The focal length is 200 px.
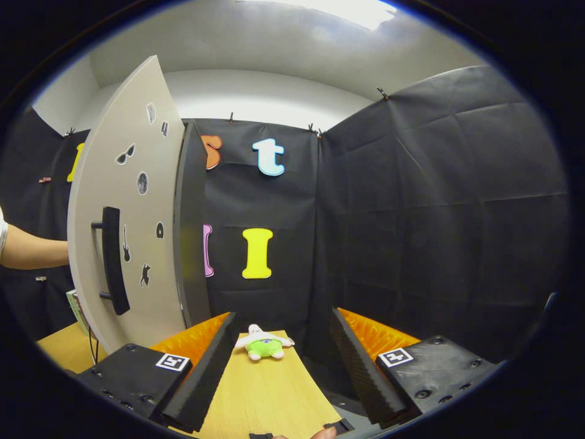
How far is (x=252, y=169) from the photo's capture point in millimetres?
465

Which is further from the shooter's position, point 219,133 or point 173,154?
point 219,133

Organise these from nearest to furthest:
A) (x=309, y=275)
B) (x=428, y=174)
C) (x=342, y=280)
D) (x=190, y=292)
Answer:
(x=190, y=292) → (x=428, y=174) → (x=342, y=280) → (x=309, y=275)

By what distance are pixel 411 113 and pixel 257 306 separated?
1.923ft

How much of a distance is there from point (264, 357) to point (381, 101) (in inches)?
23.52

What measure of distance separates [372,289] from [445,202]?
21.8cm

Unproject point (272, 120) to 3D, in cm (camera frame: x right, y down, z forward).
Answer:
(-6.0, -36.0, 55.2)

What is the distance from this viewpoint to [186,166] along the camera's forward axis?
7.87 inches

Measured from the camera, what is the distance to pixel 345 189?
0.430m

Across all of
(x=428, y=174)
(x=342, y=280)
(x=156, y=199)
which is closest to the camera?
(x=156, y=199)

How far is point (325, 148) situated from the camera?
52.3cm

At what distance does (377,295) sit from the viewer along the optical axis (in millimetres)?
315

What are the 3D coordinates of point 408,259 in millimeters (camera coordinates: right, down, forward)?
(190, 72, 273)

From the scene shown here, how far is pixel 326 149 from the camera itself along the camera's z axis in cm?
51.5

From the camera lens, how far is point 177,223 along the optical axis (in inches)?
7.33

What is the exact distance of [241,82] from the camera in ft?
1.863

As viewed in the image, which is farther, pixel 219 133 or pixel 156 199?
pixel 219 133

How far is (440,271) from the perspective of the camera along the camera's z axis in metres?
0.217

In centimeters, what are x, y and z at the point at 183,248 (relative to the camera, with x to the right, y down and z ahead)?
(-12.3, 3.7, 19.4)

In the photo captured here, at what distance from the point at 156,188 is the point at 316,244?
41.4cm

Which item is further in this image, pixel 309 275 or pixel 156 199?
pixel 309 275

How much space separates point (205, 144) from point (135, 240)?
1.312 feet

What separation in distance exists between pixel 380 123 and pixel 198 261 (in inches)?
17.28
